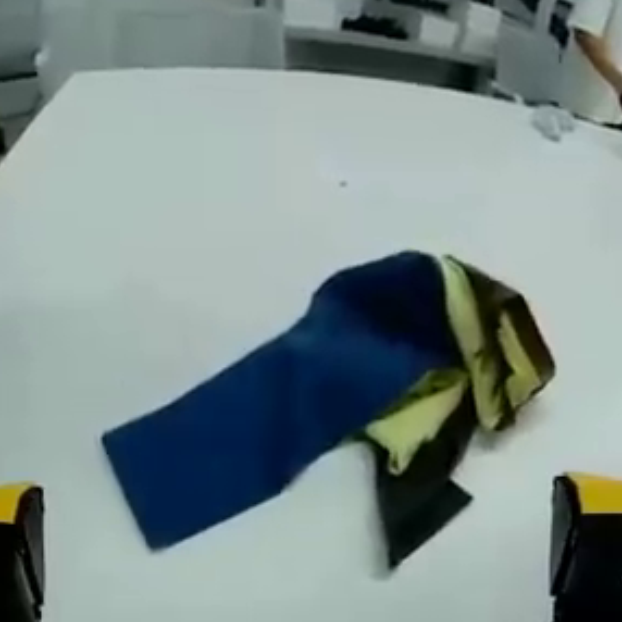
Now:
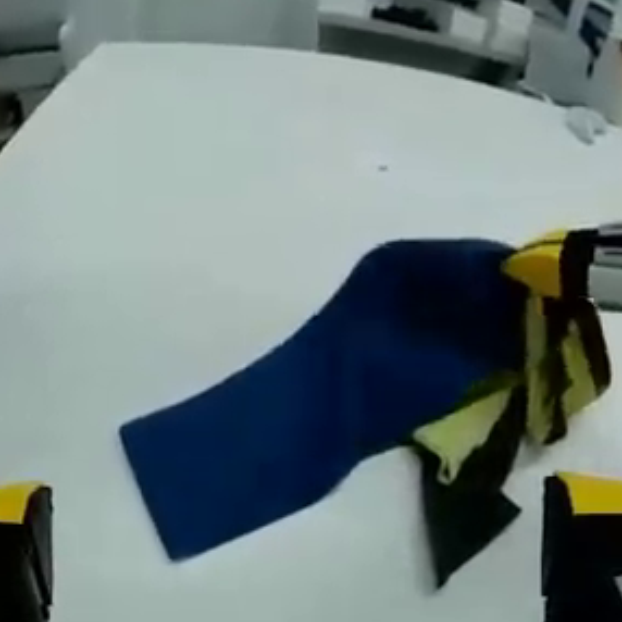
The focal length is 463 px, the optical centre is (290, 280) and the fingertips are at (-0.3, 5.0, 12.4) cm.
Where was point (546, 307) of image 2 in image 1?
[483, 304]
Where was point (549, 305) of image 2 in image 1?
[488, 302]
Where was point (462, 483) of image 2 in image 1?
[411, 474]
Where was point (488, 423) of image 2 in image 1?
[438, 417]
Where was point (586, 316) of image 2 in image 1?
[518, 309]
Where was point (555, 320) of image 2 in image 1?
[490, 315]
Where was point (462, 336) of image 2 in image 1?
[415, 339]
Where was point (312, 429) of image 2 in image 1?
[276, 429]
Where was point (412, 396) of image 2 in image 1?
[363, 395]
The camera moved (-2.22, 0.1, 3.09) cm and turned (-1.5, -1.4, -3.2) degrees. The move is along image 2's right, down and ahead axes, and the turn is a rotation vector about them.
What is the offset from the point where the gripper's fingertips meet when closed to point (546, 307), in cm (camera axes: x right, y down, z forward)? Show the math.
In image 1: (483, 304)
Lens distortion: too large to triangulate
Depth by eye ≈ 27.8 cm
Right of the camera ≈ 17.3 cm
Down from the camera ≈ 1.9 cm
From the fingertips = (right, down, depth) - fingertips = (17.3, 1.9, 27.8) - (-0.3, 5.0, 12.4) = (17.6, -3.1, 15.4) cm
Between the fingers? no
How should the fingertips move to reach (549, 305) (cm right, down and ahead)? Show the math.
In image 1: (488, 302)
Lens distortion: too large to triangulate
Depth by eye ≈ 27.7 cm
Right of the camera ≈ 17.5 cm
Down from the camera ≈ 1.7 cm
From the fingertips = (right, down, depth) - fingertips = (17.5, 1.7, 27.7) - (-0.3, 5.0, 12.4) = (17.8, -3.3, 15.3) cm
Between the fingers? no
